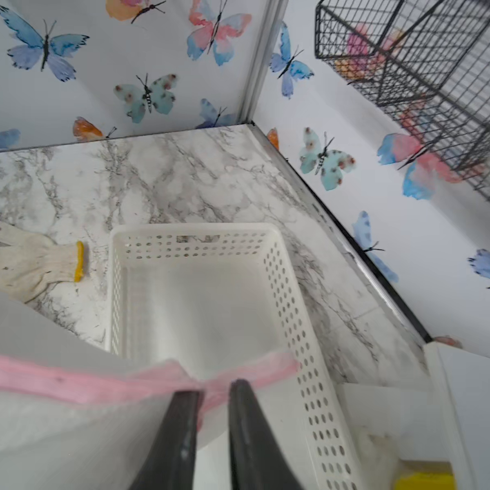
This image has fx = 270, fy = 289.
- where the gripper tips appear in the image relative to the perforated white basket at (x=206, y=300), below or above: below
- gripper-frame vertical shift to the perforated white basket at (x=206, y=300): 6.8 inches down
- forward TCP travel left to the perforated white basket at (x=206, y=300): 11.0 inches
